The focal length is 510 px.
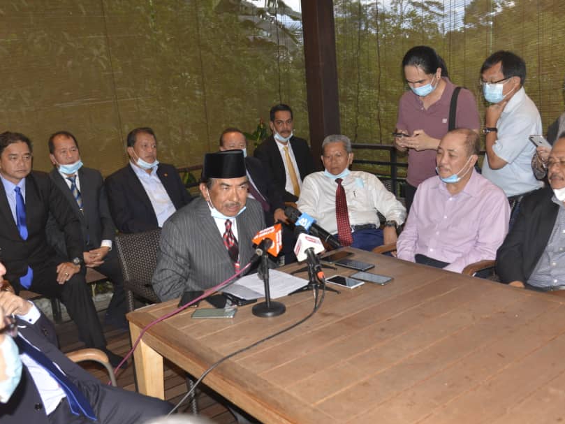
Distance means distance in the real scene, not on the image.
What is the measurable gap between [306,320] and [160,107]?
14.7ft

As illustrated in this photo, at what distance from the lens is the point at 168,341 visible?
6.48 ft

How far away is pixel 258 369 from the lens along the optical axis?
66.3 inches

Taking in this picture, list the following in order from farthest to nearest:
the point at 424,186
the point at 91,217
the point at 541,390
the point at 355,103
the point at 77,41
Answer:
the point at 355,103 > the point at 77,41 > the point at 91,217 > the point at 424,186 > the point at 541,390

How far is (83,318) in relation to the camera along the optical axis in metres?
3.55

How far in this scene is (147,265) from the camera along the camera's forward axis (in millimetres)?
3182

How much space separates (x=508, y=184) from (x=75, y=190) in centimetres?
328

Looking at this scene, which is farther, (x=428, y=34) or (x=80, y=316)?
(x=428, y=34)

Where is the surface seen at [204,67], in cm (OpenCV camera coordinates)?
(-95, -176, 622)

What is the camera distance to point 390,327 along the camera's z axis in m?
1.91

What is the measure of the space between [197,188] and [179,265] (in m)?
3.65

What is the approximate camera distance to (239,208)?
2681 millimetres

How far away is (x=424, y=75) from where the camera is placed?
3.65 m

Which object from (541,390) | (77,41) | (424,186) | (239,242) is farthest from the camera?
(77,41)

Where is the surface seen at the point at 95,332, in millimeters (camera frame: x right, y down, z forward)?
(-1312, 842, 3566)

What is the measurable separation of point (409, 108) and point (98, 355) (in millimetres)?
2815

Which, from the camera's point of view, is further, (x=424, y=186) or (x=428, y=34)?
(x=428, y=34)

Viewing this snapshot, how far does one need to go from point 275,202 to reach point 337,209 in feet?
2.94

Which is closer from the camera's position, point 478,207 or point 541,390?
point 541,390

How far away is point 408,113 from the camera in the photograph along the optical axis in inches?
154

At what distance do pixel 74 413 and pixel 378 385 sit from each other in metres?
1.23

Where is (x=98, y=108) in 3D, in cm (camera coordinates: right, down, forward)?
(-199, -112, 548)

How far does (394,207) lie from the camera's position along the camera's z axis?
153 inches
